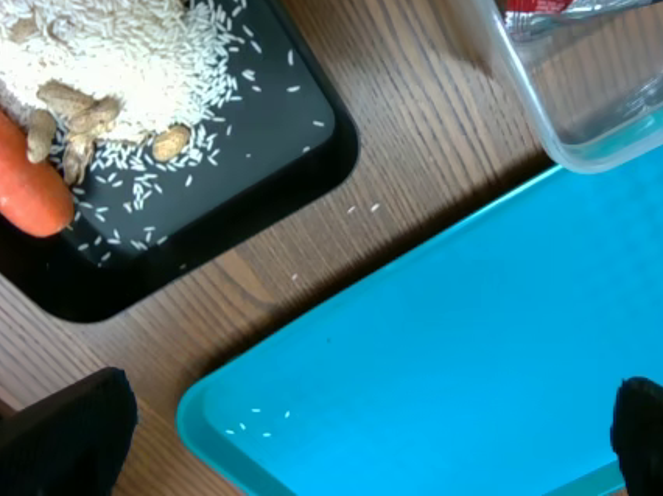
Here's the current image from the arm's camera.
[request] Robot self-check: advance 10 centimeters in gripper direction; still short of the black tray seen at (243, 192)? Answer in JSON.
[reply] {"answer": true}
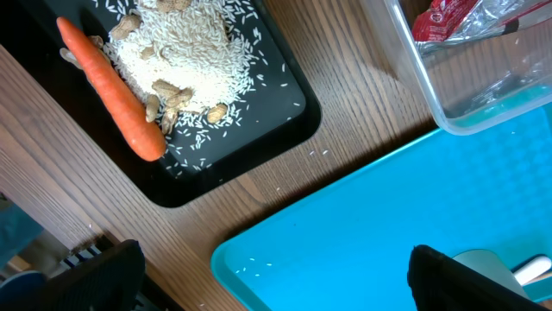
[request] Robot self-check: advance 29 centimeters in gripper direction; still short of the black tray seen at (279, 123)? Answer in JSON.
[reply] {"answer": false}
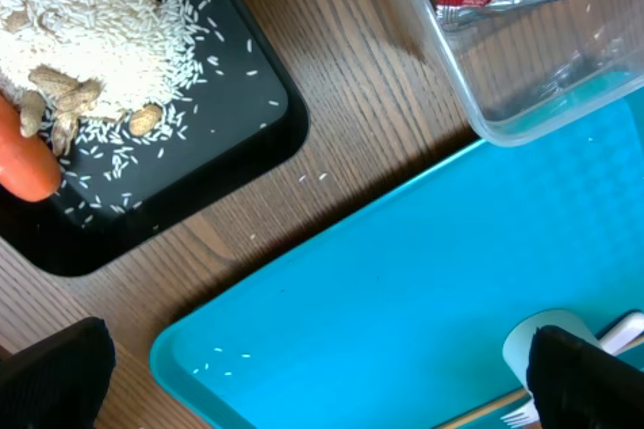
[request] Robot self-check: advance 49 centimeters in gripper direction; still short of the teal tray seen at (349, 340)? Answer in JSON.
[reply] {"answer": false}
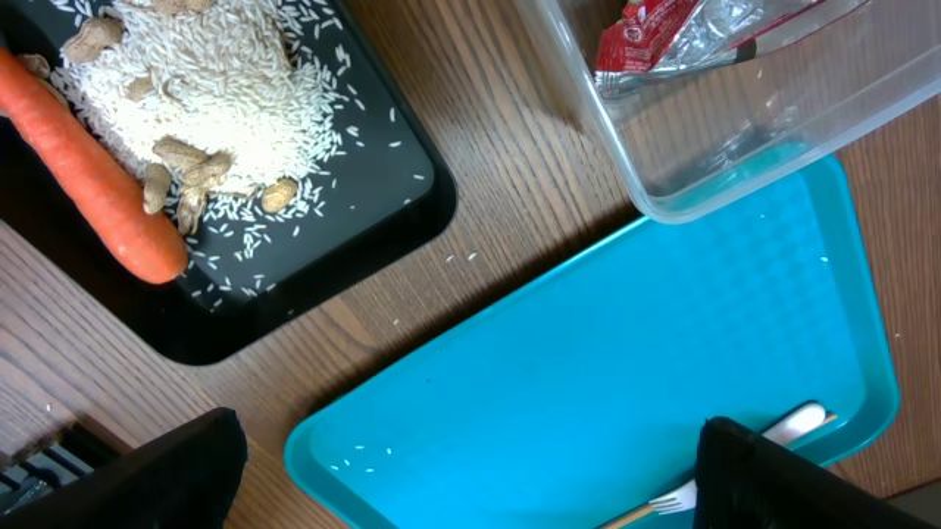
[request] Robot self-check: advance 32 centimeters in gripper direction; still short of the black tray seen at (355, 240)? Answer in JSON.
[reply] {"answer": false}
